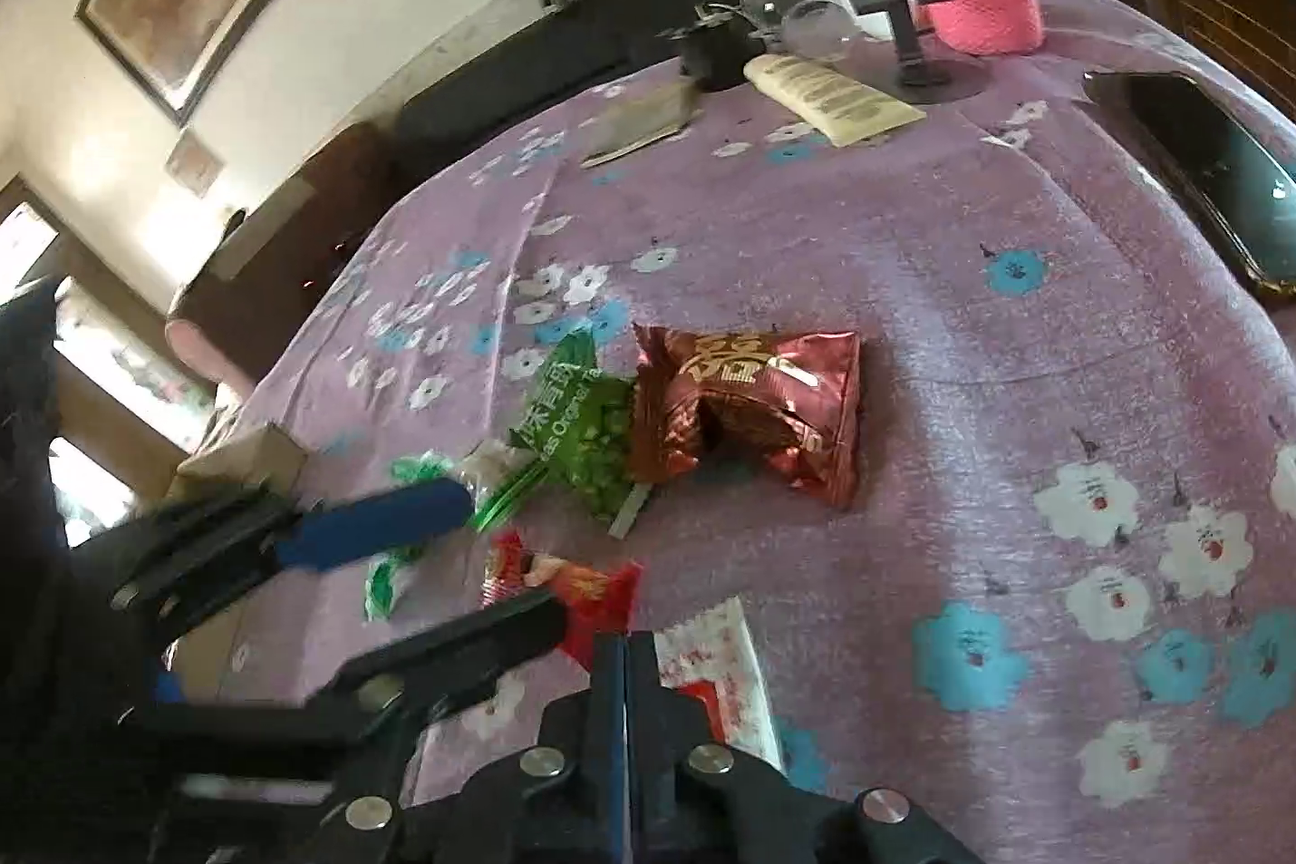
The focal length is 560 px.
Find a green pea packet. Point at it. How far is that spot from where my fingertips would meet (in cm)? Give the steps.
Where the fingertips would meet: at (624, 656), depth ≈ 12.9 cm
Green pea packet: at (585, 432), depth ≈ 16.4 cm
Ahead = object depth - fingertip depth = 16.4 - 12.9 = 3.5 cm
Right of the fingertips ≈ -1.1 cm
Down from the fingertips ≈ -5.7 cm
Distance = √(ahead² + right² + down²) = √(3.5² + (-1.1)² + (-5.7)²) = 6.8 cm
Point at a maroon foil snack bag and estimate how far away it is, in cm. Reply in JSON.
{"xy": [749, 410], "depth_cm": 13.4}
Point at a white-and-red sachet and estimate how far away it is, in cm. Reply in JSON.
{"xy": [721, 667], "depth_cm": 12.2}
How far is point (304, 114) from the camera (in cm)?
142.0
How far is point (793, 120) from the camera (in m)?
0.250
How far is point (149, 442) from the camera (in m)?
2.295
